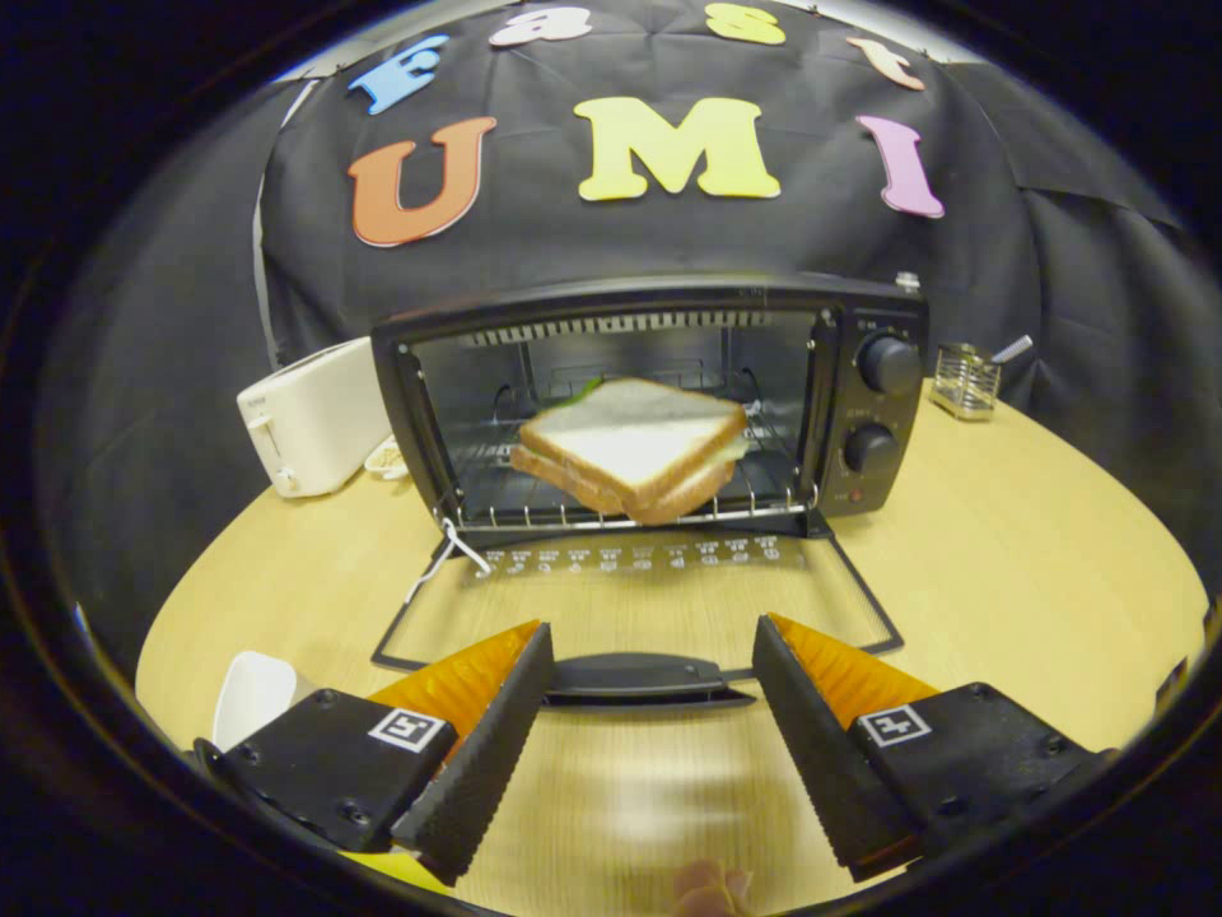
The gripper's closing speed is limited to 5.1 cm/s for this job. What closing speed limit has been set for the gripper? 5.1 cm/s
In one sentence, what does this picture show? It shows a fisheye view past a two-fingered gripper towards an open toaster oven and a sandwich on a wooden table.
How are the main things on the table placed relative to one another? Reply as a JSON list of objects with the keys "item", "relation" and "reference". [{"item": "black toaster oven", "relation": "on", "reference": "wooden table"}, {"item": "white toaster", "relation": "next to", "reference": "black toaster oven"}, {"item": "small metal holder", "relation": "on", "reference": "wooden table"}]
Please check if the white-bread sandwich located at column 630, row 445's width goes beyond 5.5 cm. Yes.
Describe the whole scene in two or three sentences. A black toaster oven stands open on a light wooden table, with a sandwich at its opening and a white toaster to its left. Two gripper fingers with black and orange parts reach in from the bottom of the view. Behind the table hangs a black cloth with large colourful letters on it.
